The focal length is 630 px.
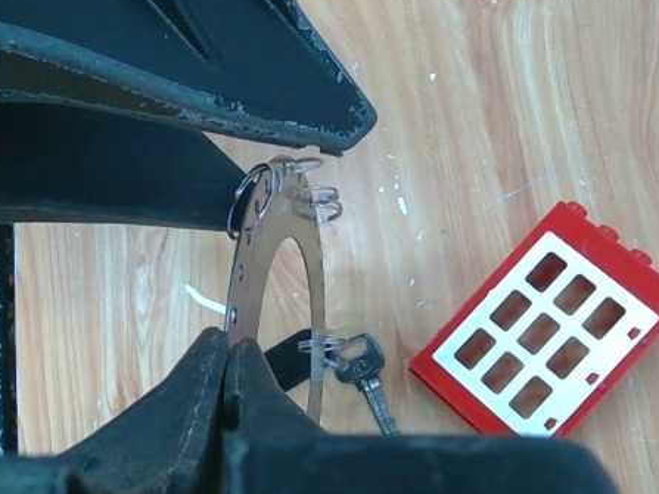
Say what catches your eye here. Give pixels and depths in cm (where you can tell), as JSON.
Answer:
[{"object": "black-headed key", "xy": [360, 360], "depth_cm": 30.1}, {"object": "keyring", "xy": [273, 269]}]

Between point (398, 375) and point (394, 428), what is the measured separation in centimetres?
2.4

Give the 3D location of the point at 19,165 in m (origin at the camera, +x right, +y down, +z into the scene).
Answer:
(-0.081, -0.021, 0.158)

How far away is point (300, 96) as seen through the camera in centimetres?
12.7

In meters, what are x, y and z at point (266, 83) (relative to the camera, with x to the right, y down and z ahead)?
(-0.013, -0.032, 0.124)

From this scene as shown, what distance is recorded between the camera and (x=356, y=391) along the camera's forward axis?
0.30 m

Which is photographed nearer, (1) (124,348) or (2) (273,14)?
(2) (273,14)

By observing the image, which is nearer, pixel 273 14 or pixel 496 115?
pixel 273 14

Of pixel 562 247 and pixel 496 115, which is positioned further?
pixel 496 115

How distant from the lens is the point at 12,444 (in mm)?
309

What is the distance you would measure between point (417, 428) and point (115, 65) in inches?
9.21

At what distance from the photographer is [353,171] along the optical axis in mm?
326

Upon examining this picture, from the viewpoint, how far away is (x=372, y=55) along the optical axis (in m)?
0.34

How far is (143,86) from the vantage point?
0.11 m

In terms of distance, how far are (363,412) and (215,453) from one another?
8.51 inches

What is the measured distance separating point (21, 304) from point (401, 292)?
0.661 feet

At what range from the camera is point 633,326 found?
10.44 inches

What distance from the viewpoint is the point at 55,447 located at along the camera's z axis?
0.31 metres
